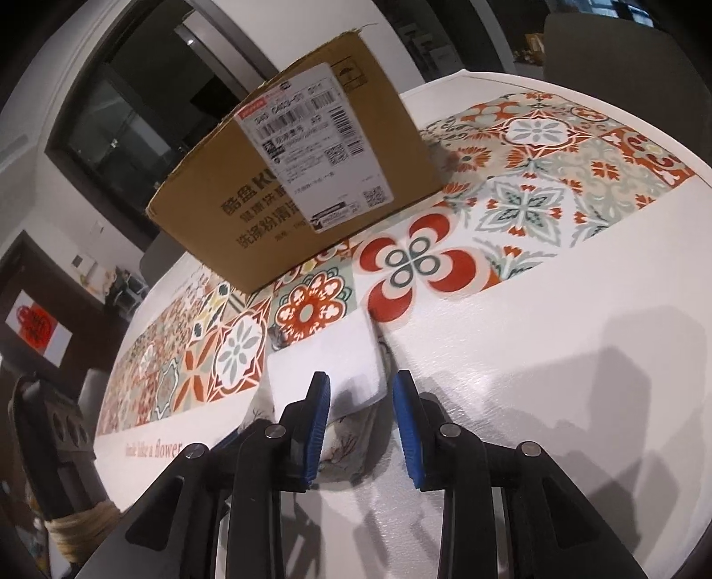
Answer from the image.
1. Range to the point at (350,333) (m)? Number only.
0.158
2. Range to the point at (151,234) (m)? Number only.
1.574
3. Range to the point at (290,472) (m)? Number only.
0.067
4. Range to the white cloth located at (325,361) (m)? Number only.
0.155
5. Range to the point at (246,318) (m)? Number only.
0.266
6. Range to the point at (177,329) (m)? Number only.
0.391
